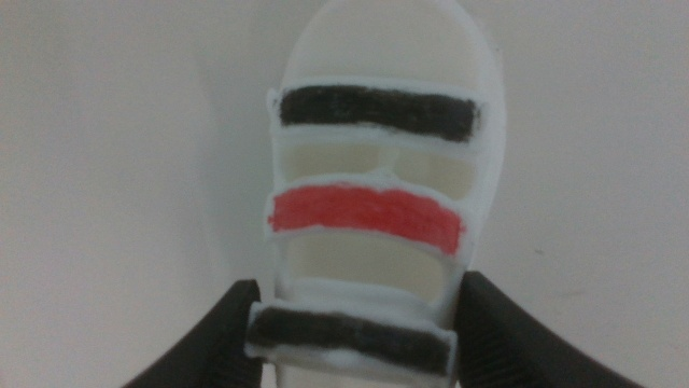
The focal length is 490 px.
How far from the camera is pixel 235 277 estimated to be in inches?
6.18

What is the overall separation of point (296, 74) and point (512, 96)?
2.08 inches

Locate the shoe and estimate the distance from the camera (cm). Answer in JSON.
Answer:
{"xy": [370, 205], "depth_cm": 10.0}

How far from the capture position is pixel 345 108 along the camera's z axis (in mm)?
104

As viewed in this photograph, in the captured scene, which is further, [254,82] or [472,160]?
[254,82]

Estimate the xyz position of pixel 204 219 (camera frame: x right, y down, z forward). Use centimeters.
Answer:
(-4.7, 0.7, 15.7)

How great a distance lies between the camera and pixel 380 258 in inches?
3.94

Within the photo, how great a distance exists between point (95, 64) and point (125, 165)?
3.4 centimetres

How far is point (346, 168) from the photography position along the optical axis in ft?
0.342

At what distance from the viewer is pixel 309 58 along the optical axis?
114 mm

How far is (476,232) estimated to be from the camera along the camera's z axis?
0.416 ft

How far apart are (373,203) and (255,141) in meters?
0.058

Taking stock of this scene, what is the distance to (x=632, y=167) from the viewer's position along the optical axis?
0.115 meters

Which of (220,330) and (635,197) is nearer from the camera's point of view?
(220,330)

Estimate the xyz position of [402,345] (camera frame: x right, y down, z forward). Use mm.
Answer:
(10, 29, 94)

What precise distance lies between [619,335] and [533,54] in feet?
0.240

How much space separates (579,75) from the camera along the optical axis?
0.114 m

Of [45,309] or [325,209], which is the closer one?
[325,209]
